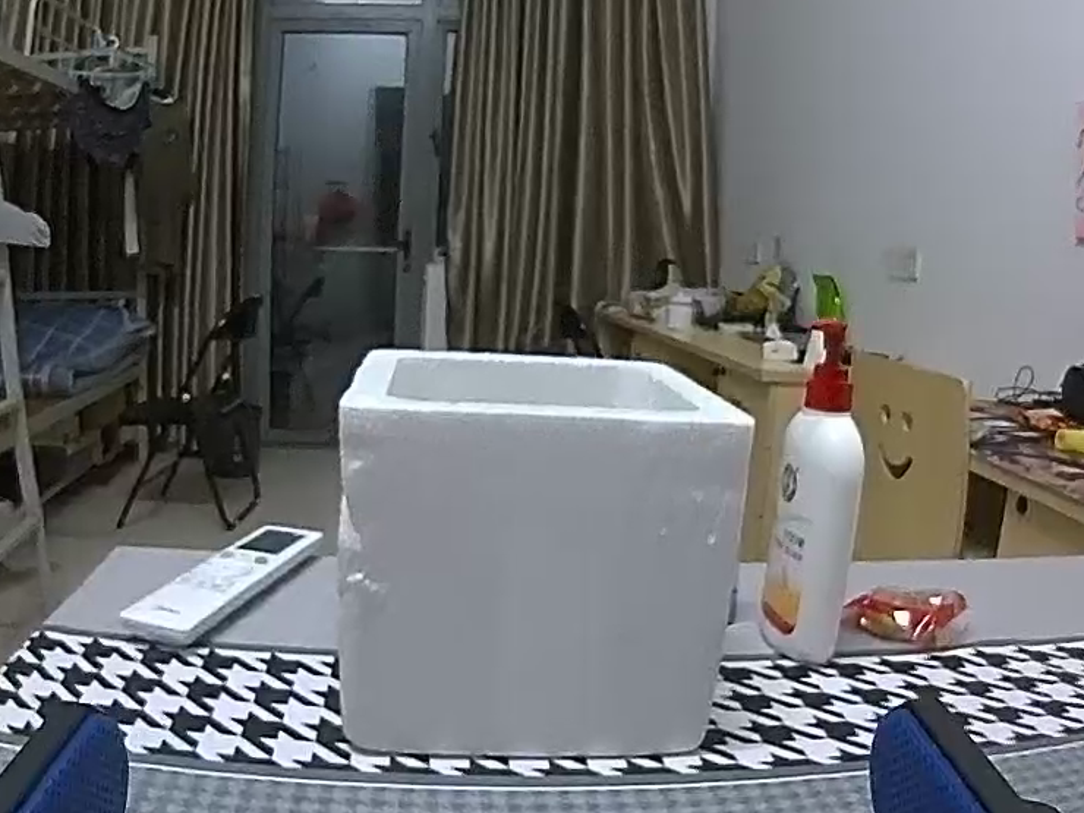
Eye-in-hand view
Query: i want the white remote @ (192, 604) where the white foam box @ (542, 519) is. how far left/right, up/down and forward/back in camera terms? In centimetres, please.
Result: Right: 19.7 cm, up: 6.3 cm and back: 13.1 cm.
Query: Robot gripper fingers open to 8.8 cm: is the white foam box @ (542, 519) too wide to fit between them? (yes/no)
Result: Yes.
